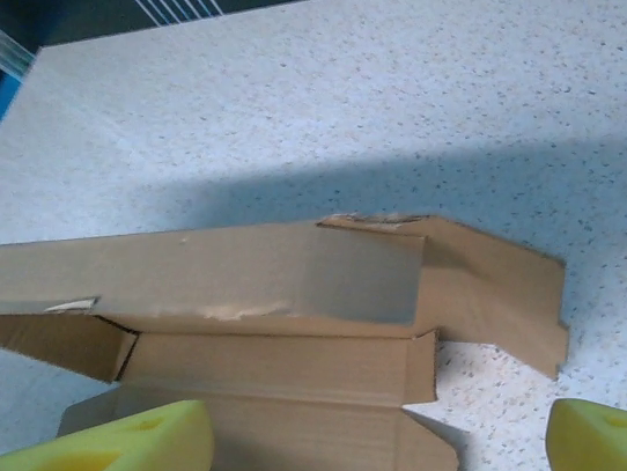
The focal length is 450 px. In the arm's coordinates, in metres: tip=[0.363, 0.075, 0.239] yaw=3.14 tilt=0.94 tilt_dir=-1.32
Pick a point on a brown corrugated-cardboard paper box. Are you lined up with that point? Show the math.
Brown corrugated-cardboard paper box: pixel (302, 328)
Going straight down, the gripper lands at: (494, 450)
Error right in the image ≈ -0.128 m
Error up in the image ≈ 0.086 m
Image right, in the arm's axes = (cos(yaw), sin(yaw)) = (cos(3.14), sin(3.14)) = (-1.000, 0.002)
Image up, in the arm's axes = (-sin(yaw), cos(yaw)) = (-0.002, -1.000)
Move = error right · image right + error up · image up = -0.128 · (-1.000, 0.002) + 0.086 · (-0.002, -1.000) = (0.128, -0.086) m
Target = tip + move = (0.363, 0.075) + (0.128, -0.086) = (0.491, -0.011) m
Length of the move = √(0.128² + (-0.086)²) = 0.154 m
Lined up (within 0.02 m)? 0.154 ≥ 0.02, so no
